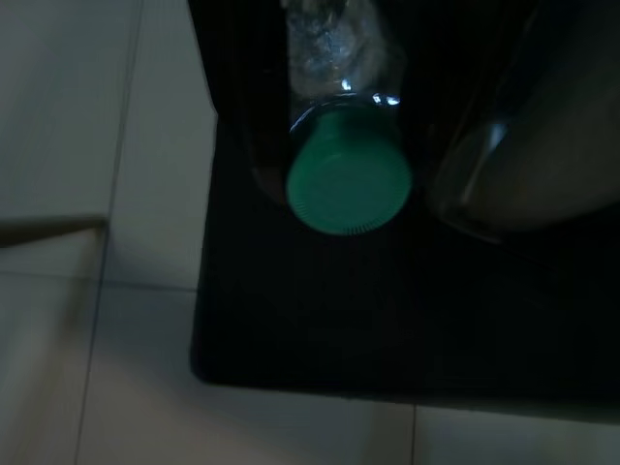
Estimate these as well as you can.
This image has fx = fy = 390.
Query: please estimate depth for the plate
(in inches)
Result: I can't answer that: there isn't a plate in the photo.
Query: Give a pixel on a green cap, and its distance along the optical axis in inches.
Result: x=350, y=184, 3.3 inches
